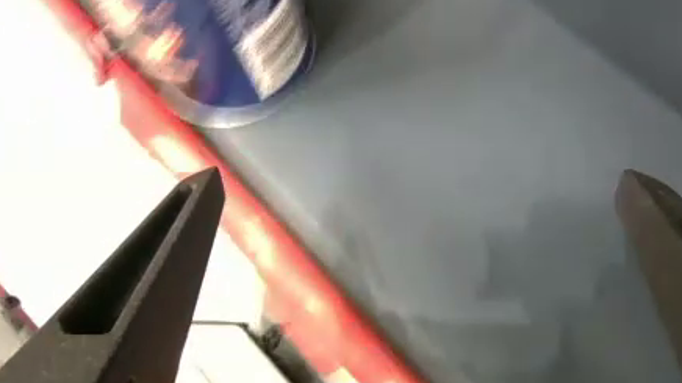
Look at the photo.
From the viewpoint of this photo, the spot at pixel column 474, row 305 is 17.3 centimetres away.
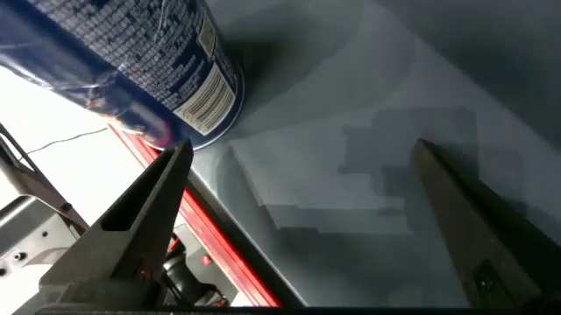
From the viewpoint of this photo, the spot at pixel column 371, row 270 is 12.5 centimetres away.
